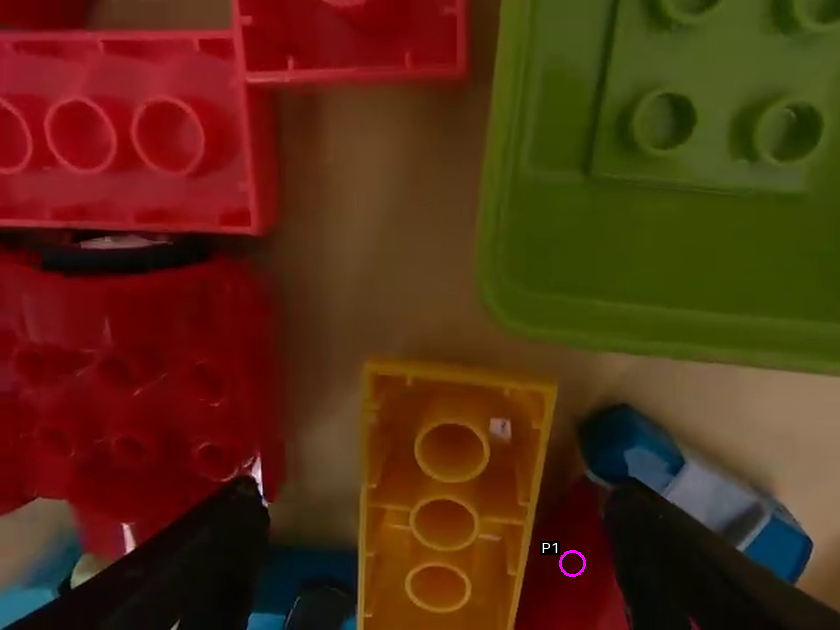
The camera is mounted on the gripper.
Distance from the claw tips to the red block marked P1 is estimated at 31 mm.
